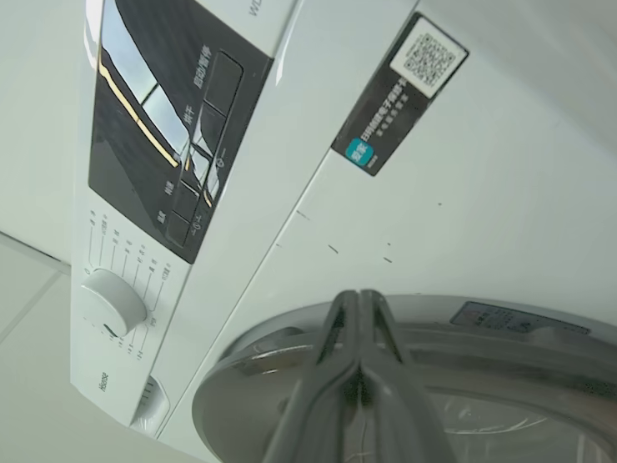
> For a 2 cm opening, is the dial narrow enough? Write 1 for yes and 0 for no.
0
